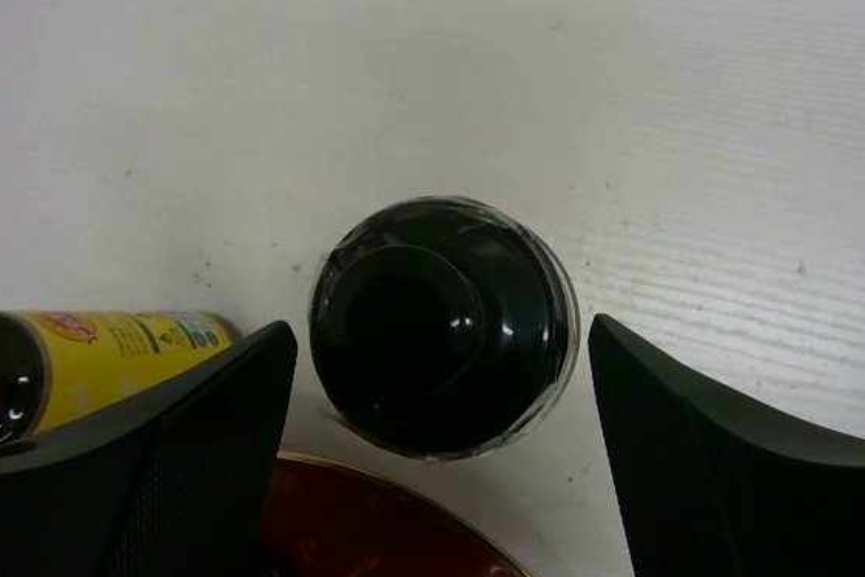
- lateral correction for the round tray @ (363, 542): left
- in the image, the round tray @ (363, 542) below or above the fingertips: below
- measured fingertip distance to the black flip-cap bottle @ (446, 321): 55 millimetres
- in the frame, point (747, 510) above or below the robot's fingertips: below
